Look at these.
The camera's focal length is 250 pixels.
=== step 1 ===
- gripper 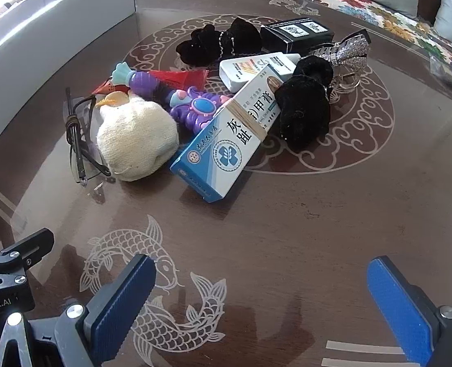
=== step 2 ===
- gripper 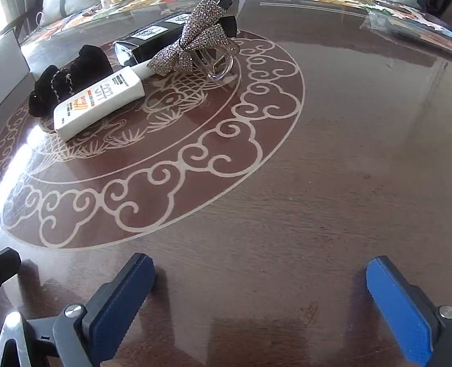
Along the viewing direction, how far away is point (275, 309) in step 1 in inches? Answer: 6.0 inches
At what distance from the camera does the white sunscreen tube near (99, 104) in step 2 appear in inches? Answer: 7.0 inches
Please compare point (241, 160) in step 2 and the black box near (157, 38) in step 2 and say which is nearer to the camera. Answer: point (241, 160) in step 2
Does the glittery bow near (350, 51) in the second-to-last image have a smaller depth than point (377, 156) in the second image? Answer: no
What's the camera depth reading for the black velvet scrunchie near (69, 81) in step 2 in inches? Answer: 7.9 inches
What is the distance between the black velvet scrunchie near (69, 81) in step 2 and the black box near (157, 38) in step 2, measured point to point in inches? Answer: 3.9 inches
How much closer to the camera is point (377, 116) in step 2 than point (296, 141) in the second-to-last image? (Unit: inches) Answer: 1.4 inches
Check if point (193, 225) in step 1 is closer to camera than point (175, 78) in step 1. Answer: yes
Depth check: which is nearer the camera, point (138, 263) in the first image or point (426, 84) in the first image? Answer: point (138, 263) in the first image
